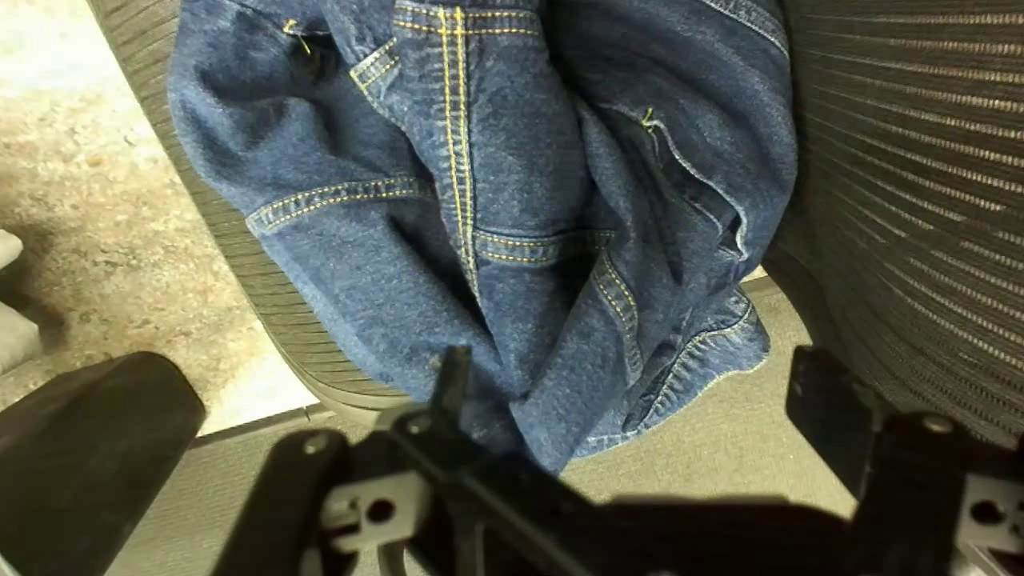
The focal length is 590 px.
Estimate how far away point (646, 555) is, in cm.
7.4
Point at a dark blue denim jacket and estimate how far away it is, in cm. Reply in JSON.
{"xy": [502, 165], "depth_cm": 26.0}
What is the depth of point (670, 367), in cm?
46.0
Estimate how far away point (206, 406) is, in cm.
118.1
